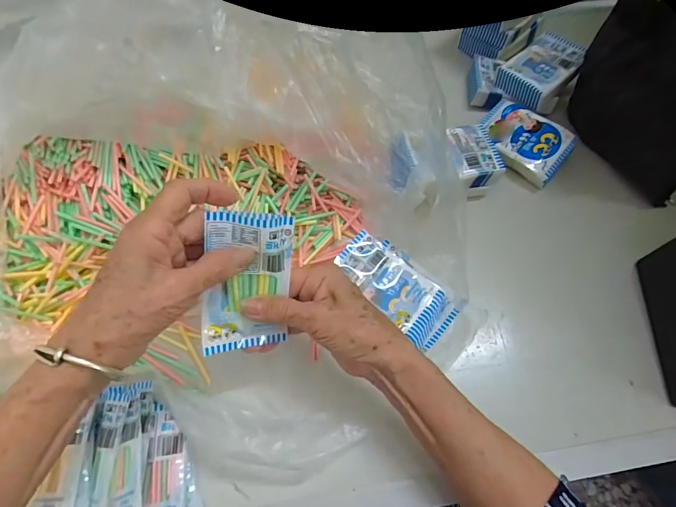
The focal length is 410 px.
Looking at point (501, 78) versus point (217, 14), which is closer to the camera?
point (217, 14)

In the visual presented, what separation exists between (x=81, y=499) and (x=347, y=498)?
0.206m

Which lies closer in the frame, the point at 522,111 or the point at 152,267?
the point at 152,267

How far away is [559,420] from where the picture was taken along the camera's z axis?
1.223 feet

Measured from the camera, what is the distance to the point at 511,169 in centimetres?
47.9

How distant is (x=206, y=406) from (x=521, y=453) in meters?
0.251

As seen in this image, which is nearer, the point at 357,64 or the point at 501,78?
the point at 357,64

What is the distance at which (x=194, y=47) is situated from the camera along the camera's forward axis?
13.57 inches

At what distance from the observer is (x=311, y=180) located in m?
0.447

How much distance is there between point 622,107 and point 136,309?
19.20 inches

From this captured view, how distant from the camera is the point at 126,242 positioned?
9.61 inches

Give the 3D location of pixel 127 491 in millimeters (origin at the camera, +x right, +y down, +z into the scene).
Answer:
(-155, 175, 305)

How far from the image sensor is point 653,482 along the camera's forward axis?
84.2 cm

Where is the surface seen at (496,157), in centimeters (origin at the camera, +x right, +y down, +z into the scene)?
(17.5, -10.6, 44.0)

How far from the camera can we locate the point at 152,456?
334 mm

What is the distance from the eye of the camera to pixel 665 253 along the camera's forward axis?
39.4 centimetres

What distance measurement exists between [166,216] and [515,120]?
16.48 inches

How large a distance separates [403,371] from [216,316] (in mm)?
141

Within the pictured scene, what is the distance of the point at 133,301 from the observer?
23.3 centimetres

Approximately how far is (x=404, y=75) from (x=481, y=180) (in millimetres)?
149

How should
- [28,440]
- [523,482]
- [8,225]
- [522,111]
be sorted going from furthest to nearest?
1. [522,111]
2. [8,225]
3. [523,482]
4. [28,440]

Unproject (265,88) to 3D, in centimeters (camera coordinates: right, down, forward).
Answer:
(-6.7, -15.2, 37.8)

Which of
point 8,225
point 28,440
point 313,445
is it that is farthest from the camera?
point 8,225
